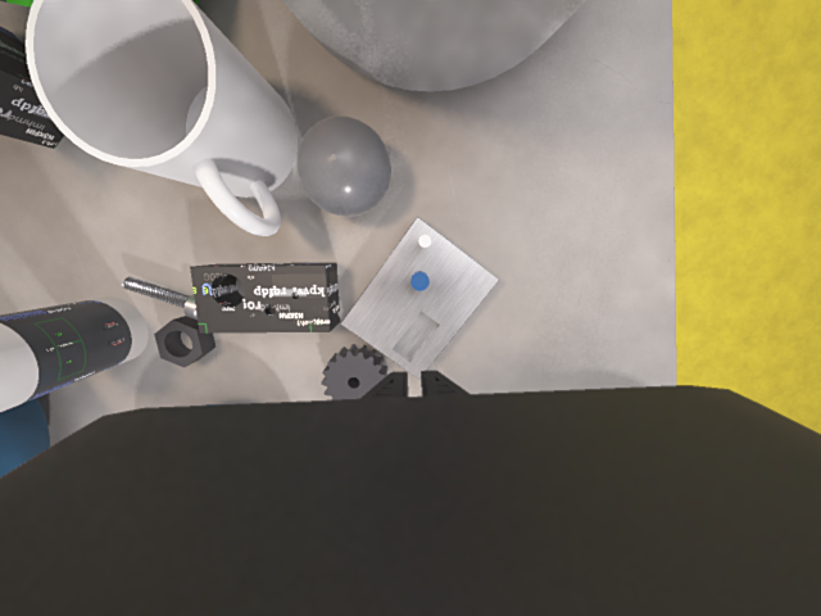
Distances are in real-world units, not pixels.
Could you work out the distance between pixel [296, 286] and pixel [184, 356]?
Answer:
4.3 inches.
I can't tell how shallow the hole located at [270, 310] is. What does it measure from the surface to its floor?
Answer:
0.3 inches.
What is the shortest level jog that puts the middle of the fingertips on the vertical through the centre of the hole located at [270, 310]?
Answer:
3.8 inches.
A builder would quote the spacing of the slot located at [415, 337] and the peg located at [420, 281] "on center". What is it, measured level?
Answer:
1.6 inches.
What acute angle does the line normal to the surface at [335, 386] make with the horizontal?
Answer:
90 deg.
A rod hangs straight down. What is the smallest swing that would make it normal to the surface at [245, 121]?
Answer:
90 deg.
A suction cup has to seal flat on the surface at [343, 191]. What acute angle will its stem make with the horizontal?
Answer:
52 deg.
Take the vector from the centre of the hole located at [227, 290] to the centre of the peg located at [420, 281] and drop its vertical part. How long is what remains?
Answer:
5.0 inches.
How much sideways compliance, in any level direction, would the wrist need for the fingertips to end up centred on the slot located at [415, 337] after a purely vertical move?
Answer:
0.8 inches.
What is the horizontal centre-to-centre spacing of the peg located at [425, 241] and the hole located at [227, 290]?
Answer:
5.3 inches.
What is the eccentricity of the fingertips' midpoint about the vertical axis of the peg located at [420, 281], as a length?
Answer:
0.8 inches.
